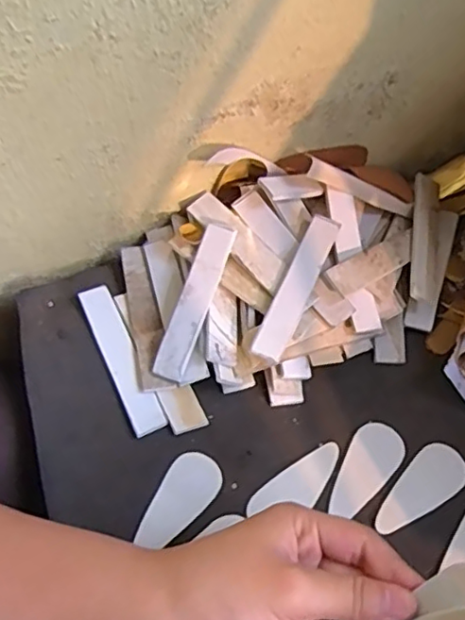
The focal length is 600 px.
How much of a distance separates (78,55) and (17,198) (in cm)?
10.7

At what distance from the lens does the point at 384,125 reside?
1.373 feet

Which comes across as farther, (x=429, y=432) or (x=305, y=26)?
(x=429, y=432)

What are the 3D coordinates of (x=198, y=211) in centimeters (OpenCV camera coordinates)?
(-2.2, -6.6, 41.5)

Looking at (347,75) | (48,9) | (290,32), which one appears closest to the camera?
(48,9)

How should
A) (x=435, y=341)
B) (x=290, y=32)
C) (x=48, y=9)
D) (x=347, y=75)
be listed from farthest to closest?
(x=435, y=341) > (x=347, y=75) > (x=290, y=32) > (x=48, y=9)

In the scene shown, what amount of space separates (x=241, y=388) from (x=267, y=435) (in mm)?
35

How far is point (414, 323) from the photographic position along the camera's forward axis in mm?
410

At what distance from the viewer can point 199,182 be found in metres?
0.414

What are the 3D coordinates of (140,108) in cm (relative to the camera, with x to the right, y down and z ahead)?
(-5.1, -11.2, 34.7)

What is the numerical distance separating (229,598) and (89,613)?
2.53 inches

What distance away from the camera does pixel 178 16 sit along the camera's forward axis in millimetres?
307

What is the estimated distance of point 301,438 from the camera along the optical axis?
37.6 centimetres

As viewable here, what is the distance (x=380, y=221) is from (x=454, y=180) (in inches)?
3.21

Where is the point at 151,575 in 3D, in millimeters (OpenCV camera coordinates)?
(-35, 118, 264)

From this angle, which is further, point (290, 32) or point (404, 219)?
point (404, 219)

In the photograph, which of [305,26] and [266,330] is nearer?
[305,26]

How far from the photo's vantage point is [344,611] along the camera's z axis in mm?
250

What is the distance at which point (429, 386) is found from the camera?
1.284 feet

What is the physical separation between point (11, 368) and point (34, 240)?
89 millimetres

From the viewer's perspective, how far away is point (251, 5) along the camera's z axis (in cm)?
31.2

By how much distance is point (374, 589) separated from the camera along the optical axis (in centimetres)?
25.8

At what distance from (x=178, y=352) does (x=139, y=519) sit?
10.2 cm
